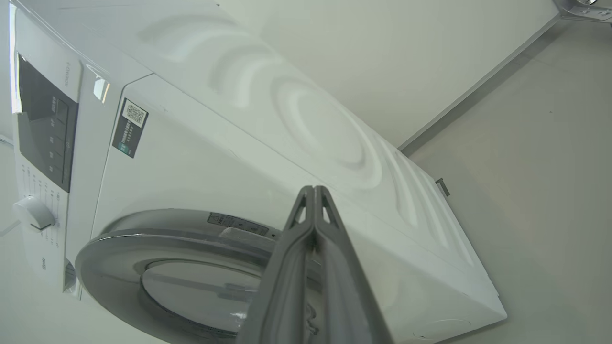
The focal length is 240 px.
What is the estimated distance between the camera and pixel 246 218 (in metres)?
0.287

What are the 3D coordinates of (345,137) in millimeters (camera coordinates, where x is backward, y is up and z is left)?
(-474, 107, -81)

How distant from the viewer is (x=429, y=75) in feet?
2.233

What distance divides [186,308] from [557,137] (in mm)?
893

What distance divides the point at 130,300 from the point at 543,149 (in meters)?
0.927

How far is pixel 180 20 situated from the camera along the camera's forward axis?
1.074ft

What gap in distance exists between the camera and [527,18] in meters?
0.571

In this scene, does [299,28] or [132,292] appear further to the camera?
[299,28]

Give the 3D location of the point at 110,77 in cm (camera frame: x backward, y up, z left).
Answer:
(-19.0, 9.6, 16.6)

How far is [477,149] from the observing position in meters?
0.686

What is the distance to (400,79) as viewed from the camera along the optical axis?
2.271ft

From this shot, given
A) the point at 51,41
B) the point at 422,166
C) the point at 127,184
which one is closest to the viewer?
the point at 51,41

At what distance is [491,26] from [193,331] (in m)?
1.041

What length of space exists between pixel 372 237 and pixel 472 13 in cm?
67.2

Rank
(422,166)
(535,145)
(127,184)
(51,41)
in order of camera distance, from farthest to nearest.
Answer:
(422,166) > (535,145) > (127,184) > (51,41)

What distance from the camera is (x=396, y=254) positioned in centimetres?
31.5

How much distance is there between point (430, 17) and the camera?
22.93 inches

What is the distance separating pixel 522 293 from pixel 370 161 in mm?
382

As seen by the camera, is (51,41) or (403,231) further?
(403,231)

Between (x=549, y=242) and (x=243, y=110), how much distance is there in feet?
1.964

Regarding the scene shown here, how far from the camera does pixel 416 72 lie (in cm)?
67.6

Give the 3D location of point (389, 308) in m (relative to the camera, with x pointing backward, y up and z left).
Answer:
(-0.400, -0.205, -0.145)
